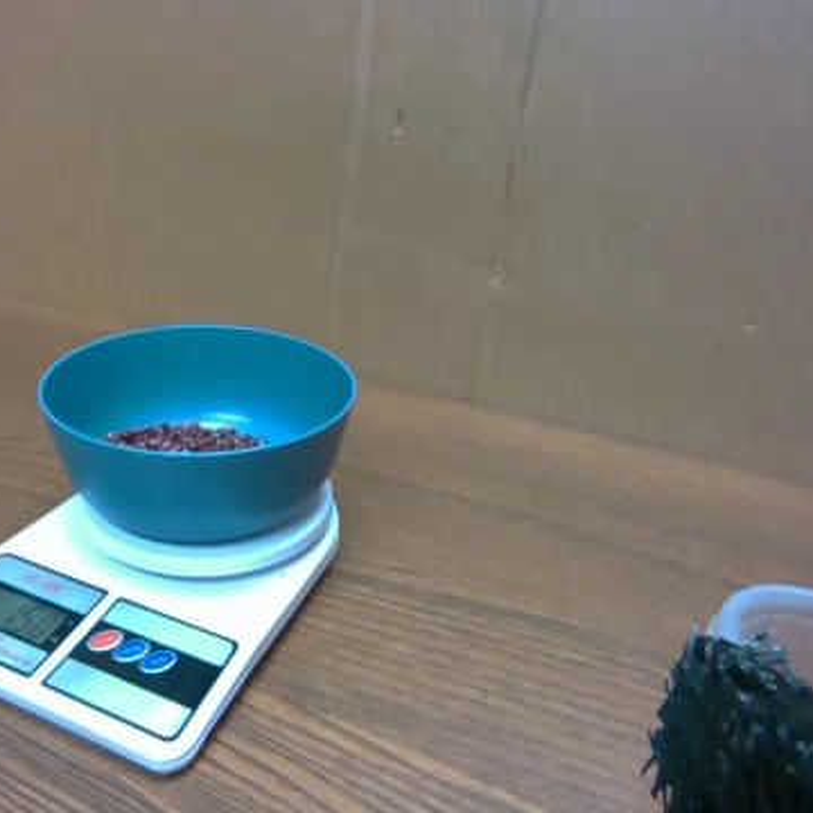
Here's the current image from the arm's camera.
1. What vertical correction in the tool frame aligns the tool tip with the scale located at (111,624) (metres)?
0.163 m down.
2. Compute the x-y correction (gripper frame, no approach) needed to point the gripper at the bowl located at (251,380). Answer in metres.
0.046 m left; 0.111 m down.
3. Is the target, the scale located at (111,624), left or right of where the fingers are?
Left.
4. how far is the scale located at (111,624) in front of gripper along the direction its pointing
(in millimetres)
About 193 mm.
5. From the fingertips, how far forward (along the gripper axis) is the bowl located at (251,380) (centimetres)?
About 36.3 cm.
